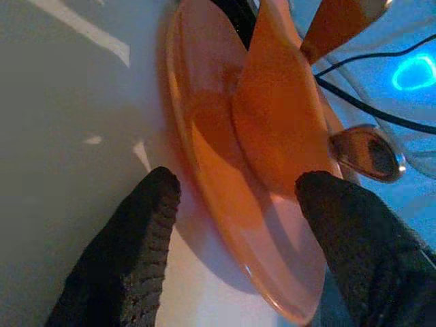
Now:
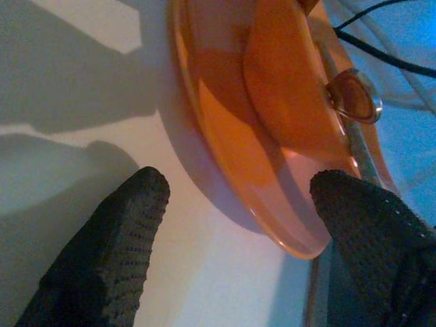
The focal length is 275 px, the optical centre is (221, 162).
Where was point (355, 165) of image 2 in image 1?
hidden
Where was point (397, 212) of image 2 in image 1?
on the gripper
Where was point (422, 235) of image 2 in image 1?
on the gripper
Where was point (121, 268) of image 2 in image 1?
on the gripper
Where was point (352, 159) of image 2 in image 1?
hidden
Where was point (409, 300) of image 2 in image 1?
on the gripper
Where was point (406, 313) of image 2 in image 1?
on the gripper
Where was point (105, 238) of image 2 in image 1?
on the gripper
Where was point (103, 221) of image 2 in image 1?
on the gripper
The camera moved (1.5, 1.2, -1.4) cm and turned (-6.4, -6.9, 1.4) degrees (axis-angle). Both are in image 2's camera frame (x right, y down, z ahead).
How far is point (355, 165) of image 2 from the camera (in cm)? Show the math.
Same point in image 1: hidden, so can't triangulate
Depth ≈ 12.8 cm
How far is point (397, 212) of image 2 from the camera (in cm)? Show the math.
Same point in image 1: it moves with the camera, so can't triangulate
Depth ≈ 6.9 cm
